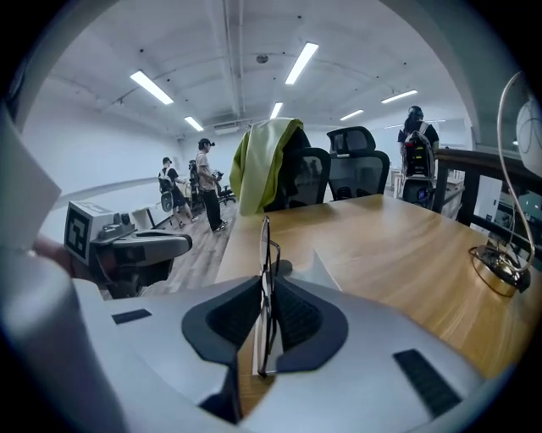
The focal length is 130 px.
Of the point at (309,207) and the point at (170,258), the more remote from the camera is the point at (309,207).
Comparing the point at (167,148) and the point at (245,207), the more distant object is the point at (167,148).
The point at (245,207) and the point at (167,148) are 5.42 m apart.
